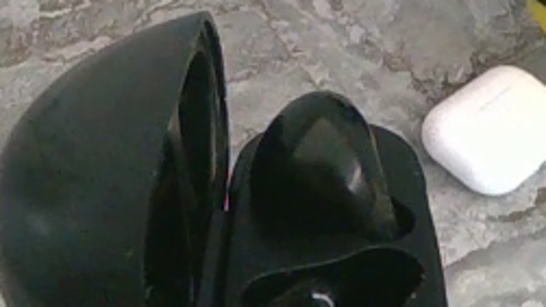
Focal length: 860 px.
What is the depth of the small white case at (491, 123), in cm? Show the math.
True size: about 4.3 cm
Edge pixels: (459, 90), (537, 169)
Apparent size = sqrt((537 - 459)^2 + (169 - 90)^2) = 111 px
Distance from the camera = focal length * true size / apparent size = 860 * 4.3 / 111 = 33.3 cm
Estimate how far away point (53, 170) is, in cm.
6.5
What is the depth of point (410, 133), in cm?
34.8
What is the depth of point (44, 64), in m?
0.35
